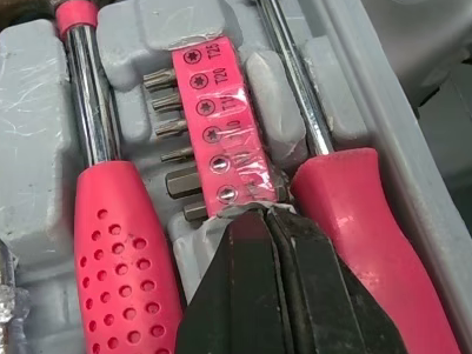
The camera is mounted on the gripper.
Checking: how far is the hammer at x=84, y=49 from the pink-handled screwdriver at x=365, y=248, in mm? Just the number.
82
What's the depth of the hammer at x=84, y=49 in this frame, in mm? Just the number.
115
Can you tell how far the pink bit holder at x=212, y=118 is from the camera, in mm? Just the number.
101
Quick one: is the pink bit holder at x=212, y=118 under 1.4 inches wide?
yes
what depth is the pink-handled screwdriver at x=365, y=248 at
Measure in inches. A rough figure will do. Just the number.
3
